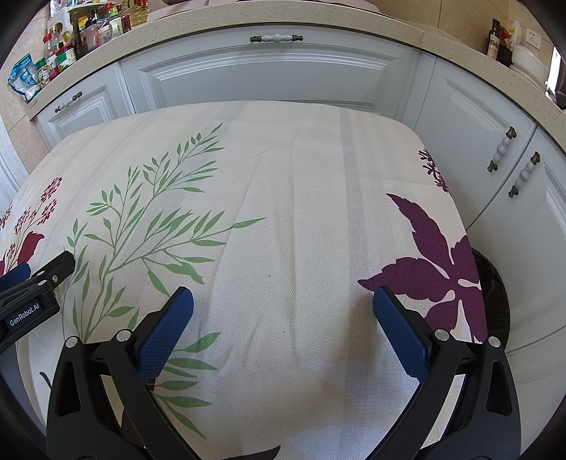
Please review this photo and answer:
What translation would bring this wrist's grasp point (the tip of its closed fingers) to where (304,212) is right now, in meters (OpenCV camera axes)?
(0.012, -0.047, 0.015)

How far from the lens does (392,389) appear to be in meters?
0.078

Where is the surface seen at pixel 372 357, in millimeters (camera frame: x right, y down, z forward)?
(45, 66, 90)

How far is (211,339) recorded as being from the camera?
96 mm

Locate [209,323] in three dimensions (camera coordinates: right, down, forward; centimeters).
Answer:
(-3.9, 4.9, 10.1)

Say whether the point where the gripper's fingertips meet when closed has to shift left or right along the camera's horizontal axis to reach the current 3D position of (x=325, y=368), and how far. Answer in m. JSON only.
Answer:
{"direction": "right", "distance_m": 0.019}

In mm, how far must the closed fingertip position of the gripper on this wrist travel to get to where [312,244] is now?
31

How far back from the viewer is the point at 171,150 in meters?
0.194

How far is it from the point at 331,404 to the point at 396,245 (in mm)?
102

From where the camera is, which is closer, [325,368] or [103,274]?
[325,368]

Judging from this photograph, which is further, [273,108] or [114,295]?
[273,108]

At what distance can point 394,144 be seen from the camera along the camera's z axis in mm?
204

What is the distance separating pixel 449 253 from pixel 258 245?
0.135 metres

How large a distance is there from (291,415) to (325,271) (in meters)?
0.080

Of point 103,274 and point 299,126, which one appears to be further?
point 299,126

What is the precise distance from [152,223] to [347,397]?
0.164 meters

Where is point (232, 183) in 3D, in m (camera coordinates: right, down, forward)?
(-0.040, -0.034, 0.161)

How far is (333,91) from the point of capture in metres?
0.490

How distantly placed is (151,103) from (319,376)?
637mm

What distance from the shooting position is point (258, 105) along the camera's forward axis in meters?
0.251

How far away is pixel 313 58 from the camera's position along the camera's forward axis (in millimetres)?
407

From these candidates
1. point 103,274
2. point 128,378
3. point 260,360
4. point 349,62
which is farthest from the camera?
point 349,62

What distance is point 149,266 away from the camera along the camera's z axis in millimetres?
118

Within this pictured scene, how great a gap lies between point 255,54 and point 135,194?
1.444 ft

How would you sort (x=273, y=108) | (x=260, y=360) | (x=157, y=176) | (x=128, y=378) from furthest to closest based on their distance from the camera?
(x=273, y=108) > (x=157, y=176) > (x=260, y=360) > (x=128, y=378)

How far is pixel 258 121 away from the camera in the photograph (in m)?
0.222

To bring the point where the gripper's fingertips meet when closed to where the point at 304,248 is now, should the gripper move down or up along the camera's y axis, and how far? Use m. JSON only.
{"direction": "up", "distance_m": 0.024}
